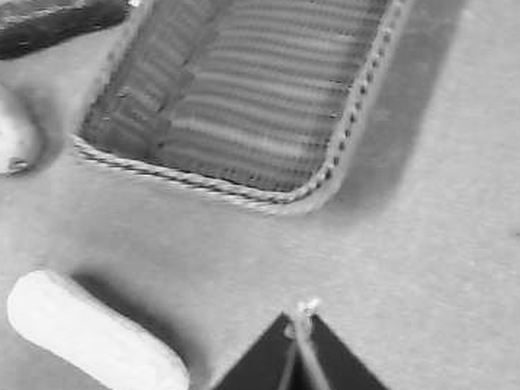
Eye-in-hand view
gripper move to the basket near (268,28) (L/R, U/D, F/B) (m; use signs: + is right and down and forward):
[-0.03, -0.01, +0.40]
